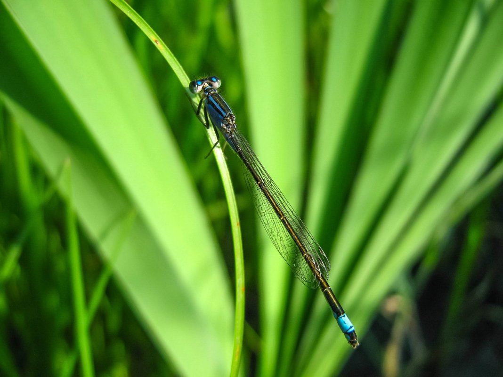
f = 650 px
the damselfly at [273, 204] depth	2.6 in.
